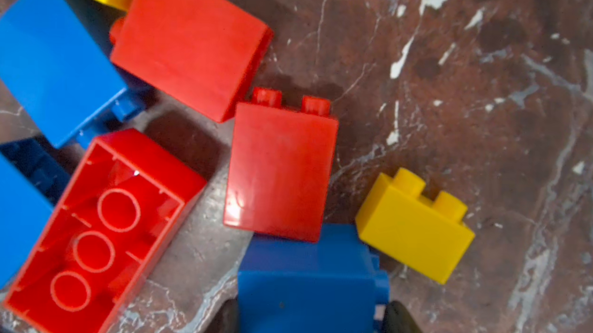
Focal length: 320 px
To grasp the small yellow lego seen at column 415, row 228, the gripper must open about 0.8 inches.
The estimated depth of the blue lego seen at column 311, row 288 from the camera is 3.4 inches.
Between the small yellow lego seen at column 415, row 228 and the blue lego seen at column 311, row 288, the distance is 1.5 inches.
